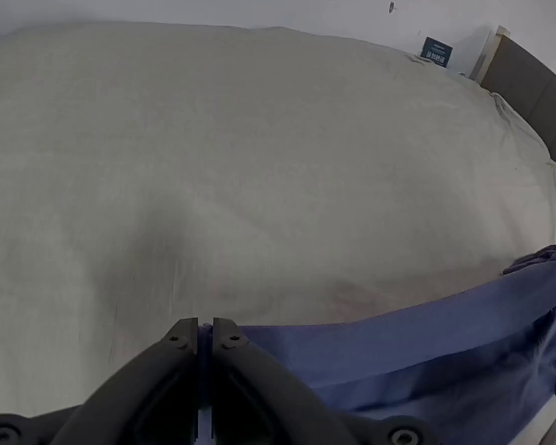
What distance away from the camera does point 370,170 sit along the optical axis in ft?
1.36

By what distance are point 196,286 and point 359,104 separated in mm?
482

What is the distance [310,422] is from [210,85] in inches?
20.10

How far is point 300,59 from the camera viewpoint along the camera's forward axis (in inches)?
24.90

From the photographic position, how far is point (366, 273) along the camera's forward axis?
30.9 cm

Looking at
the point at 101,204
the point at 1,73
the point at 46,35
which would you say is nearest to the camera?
the point at 101,204

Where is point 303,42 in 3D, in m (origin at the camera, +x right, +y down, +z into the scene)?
(0.100, -0.518, 0.733)

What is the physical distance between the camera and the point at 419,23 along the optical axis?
0.90m

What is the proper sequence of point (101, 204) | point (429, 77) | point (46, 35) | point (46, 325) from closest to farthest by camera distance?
point (46, 325) → point (101, 204) → point (46, 35) → point (429, 77)

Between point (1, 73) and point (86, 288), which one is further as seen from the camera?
point (1, 73)

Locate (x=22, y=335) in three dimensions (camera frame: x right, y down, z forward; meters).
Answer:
(-0.210, 0.108, 0.165)

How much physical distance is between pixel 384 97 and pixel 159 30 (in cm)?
62.3

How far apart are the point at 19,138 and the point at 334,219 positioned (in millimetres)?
445

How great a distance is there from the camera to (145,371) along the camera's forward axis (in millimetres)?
69

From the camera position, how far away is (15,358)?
15.2 cm

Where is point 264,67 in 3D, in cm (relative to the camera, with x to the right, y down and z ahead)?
(-1.6, -33.2, 55.6)

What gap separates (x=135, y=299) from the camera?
222mm

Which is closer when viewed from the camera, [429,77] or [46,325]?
[46,325]

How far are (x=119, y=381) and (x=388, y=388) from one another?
25.7 cm

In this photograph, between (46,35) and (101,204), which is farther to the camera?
(46,35)

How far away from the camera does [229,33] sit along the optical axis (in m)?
0.67

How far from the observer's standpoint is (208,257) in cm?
26.8

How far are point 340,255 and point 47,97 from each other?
512mm
